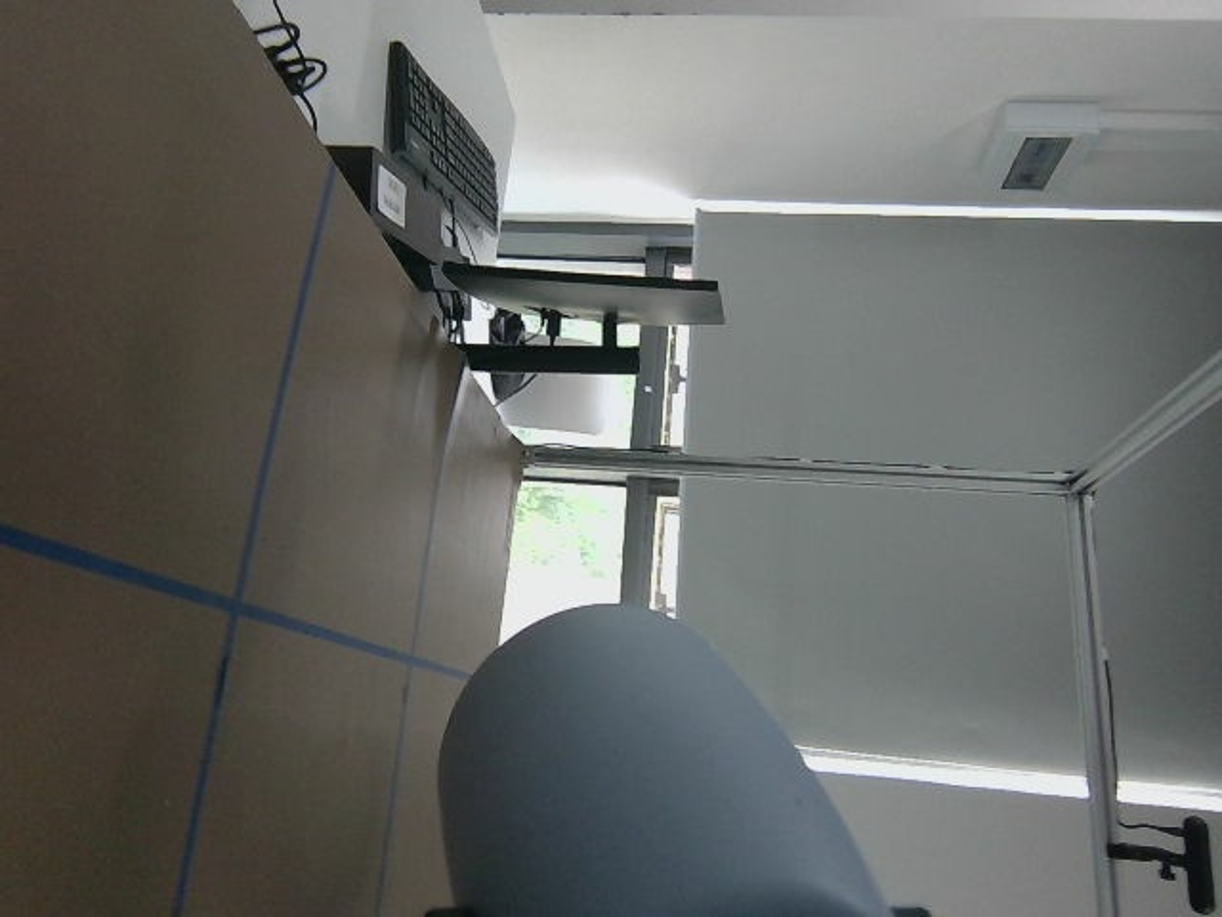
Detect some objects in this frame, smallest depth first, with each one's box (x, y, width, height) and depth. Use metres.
- black computer box: [327, 145, 118, 143], 1.077 m
- black keyboard: [386, 42, 112, 191], 1.250 m

